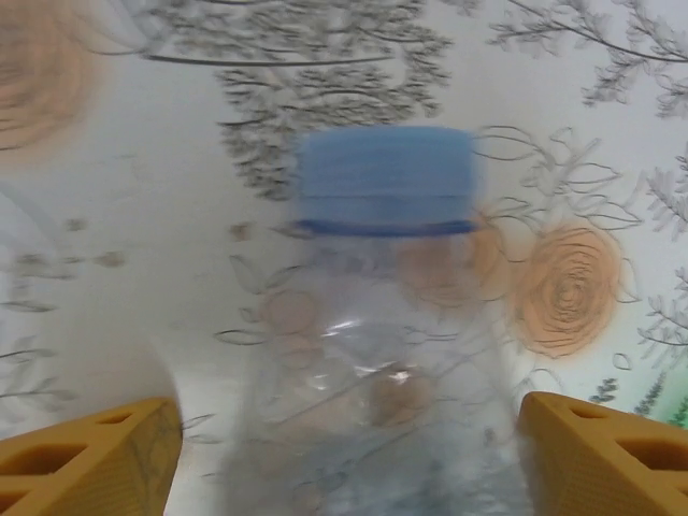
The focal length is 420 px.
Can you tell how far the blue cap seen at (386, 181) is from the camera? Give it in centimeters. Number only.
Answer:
9.8
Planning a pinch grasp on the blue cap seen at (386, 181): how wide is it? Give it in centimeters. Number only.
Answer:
2.5
